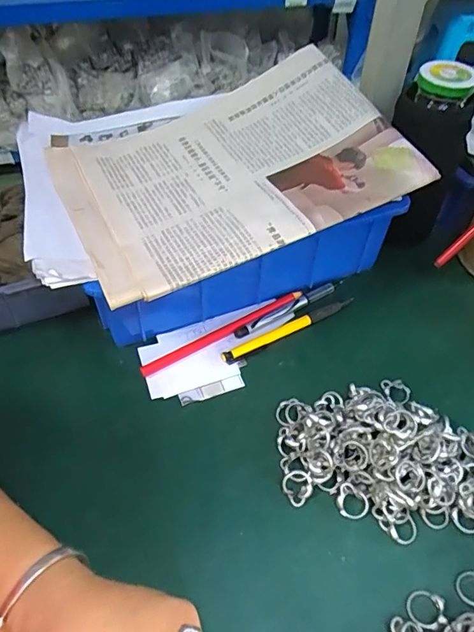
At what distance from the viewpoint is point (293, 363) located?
40.5 cm

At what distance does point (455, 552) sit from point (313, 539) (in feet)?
0.309

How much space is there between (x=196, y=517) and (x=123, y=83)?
2005mm

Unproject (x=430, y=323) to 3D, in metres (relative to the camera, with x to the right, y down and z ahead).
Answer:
(0.180, 0.007, 0.440)

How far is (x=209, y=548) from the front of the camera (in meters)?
0.310

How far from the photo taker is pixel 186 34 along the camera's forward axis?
1.632 metres

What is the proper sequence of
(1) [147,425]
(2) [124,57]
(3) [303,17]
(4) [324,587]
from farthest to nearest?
(2) [124,57] → (3) [303,17] → (1) [147,425] → (4) [324,587]

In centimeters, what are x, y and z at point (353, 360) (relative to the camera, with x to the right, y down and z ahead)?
(10.1, 3.8, 41.1)

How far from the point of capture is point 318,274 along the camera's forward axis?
0.452m

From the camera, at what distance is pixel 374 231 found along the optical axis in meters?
0.430

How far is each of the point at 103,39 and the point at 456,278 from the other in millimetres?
1840

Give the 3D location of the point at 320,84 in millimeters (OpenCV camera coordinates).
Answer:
(76, -211, 433)

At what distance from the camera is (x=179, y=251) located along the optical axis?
35.4 cm

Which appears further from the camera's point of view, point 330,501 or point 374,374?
point 374,374

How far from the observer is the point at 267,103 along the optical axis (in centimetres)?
44.3

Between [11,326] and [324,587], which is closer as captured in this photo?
[324,587]

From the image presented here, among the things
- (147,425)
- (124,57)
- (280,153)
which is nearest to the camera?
(147,425)

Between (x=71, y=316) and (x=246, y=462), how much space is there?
216 mm

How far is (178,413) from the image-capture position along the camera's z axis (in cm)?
37.6

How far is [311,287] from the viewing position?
17.91 inches

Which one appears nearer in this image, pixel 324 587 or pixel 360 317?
pixel 324 587

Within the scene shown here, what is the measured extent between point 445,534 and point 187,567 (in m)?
0.173

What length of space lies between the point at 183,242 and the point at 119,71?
188.7cm
